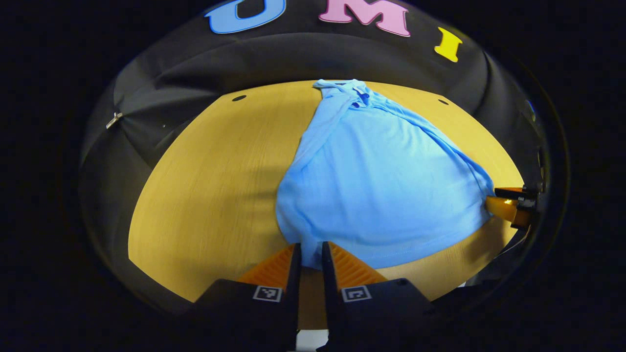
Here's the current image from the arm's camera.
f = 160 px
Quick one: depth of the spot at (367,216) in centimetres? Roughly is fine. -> 16cm
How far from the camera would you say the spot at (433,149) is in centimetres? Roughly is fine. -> 22cm
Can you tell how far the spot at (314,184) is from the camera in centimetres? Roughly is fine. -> 19cm
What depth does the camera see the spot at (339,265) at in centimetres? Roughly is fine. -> 10cm
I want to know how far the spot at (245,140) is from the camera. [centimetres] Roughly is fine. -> 27cm
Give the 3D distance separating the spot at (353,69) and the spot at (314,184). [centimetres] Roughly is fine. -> 59cm
